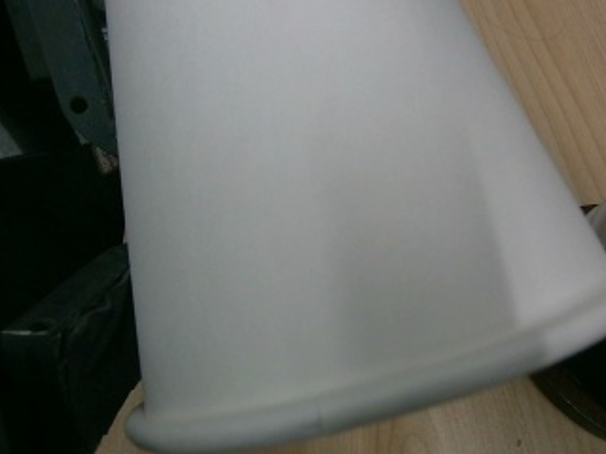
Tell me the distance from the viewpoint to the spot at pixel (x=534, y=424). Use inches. Close to 6.5 in.
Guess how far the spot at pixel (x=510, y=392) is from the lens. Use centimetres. The depth is 17.1 cm.
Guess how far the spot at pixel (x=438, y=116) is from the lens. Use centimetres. I'd estimate 5.6 cm.
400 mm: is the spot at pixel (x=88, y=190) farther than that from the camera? No.
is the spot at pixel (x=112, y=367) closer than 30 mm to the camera No.
